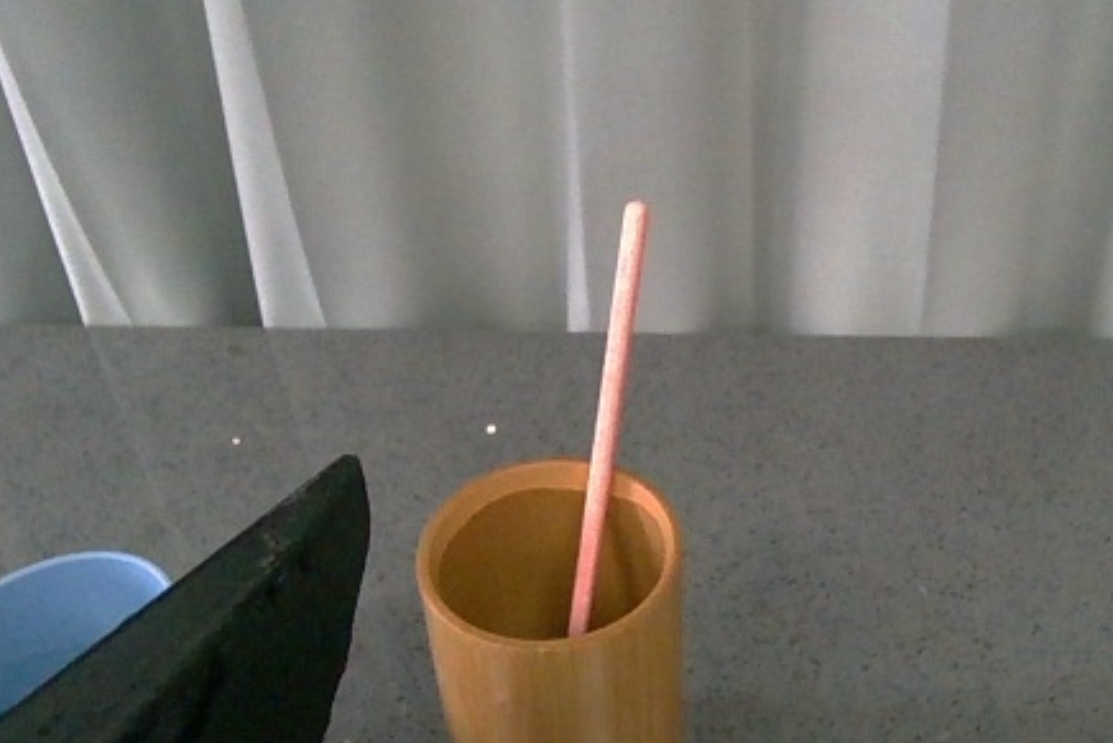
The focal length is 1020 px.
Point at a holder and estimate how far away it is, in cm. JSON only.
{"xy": [557, 680], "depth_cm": 28.8}
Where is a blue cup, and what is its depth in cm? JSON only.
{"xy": [8, 644], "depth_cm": 33.9}
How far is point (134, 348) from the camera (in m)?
0.649
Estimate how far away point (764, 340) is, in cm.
64.4
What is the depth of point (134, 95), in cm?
59.7
